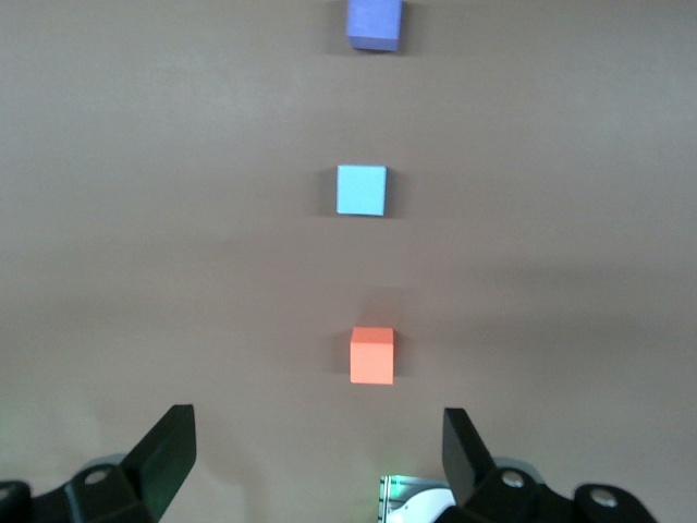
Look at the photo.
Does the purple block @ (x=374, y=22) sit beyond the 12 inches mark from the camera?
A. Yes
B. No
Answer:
A.
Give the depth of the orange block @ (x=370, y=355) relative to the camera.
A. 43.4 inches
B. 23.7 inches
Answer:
B.
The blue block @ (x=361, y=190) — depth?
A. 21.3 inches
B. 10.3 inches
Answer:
A.
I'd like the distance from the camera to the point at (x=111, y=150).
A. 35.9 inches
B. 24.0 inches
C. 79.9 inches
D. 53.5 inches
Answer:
B.
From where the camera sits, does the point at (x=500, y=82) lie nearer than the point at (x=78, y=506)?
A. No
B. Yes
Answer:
A.
